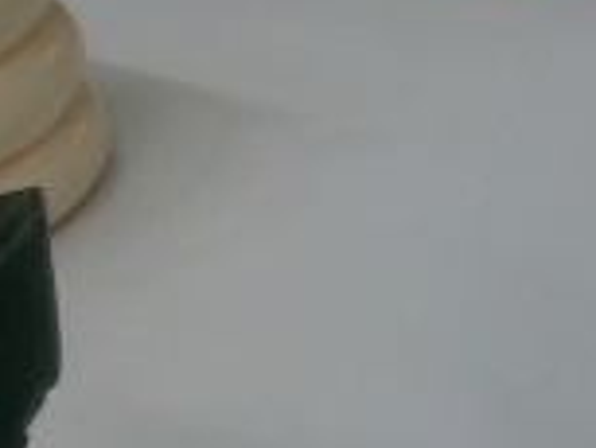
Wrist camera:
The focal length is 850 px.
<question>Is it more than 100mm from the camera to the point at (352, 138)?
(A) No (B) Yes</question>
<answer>(B)</answer>
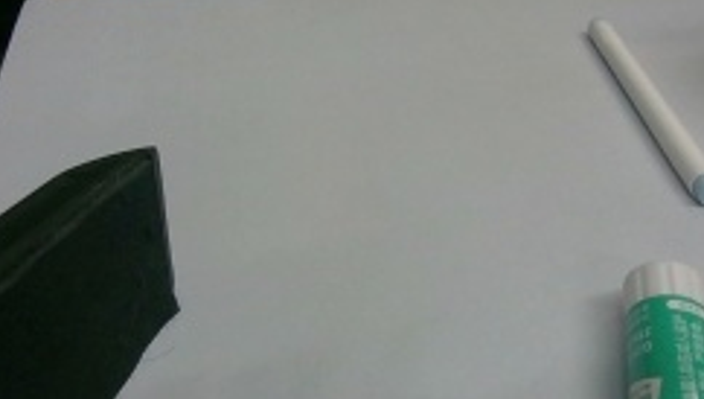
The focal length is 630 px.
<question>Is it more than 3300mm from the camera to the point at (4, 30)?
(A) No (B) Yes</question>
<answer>(A)</answer>
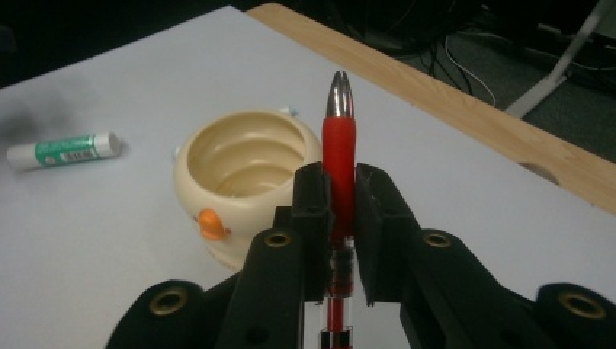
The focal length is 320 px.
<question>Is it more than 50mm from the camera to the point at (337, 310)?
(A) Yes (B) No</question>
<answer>(A)</answer>
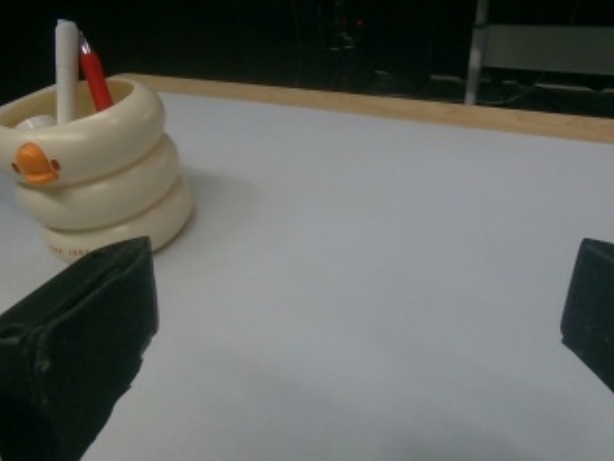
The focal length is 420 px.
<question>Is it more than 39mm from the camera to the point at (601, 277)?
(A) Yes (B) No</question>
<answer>(A)</answer>
